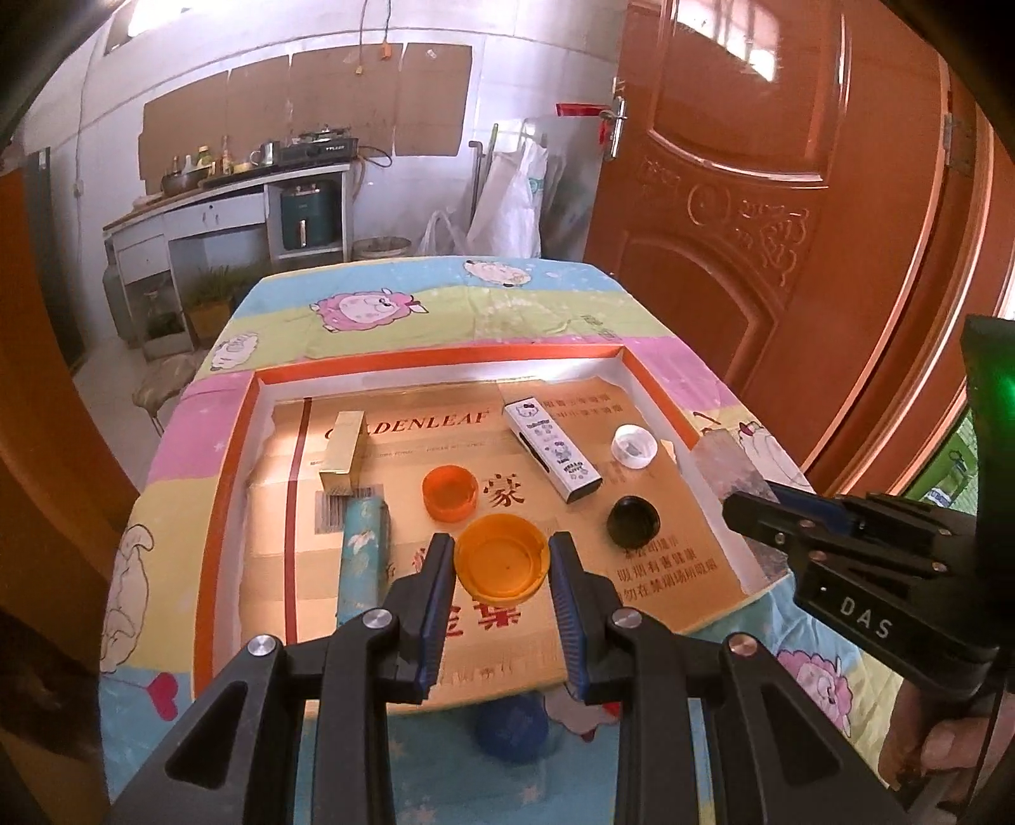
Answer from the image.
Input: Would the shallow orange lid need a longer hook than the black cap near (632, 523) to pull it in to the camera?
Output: no
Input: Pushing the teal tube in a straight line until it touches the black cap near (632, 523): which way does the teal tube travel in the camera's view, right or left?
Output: right
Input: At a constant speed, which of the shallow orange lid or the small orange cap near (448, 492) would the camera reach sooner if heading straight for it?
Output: the shallow orange lid
